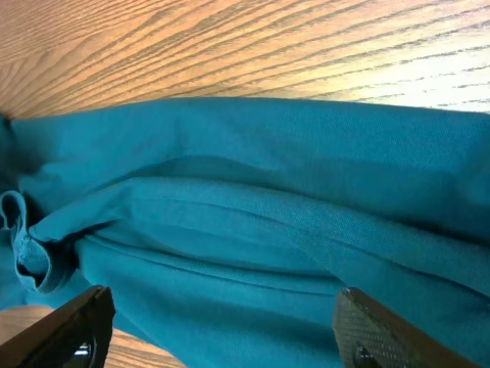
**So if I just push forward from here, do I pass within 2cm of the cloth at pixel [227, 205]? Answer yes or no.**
no

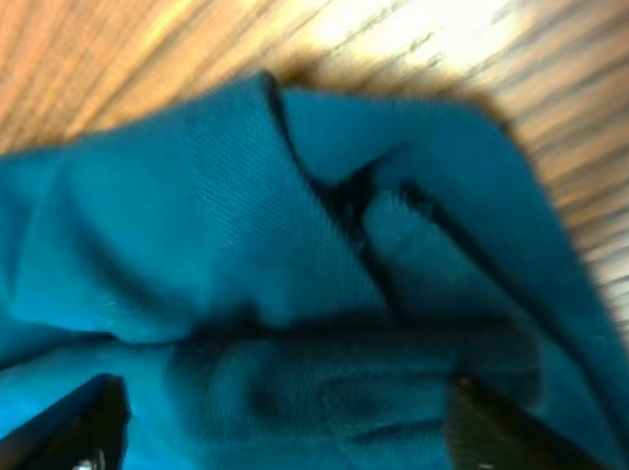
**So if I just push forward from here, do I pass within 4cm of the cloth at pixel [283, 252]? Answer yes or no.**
yes

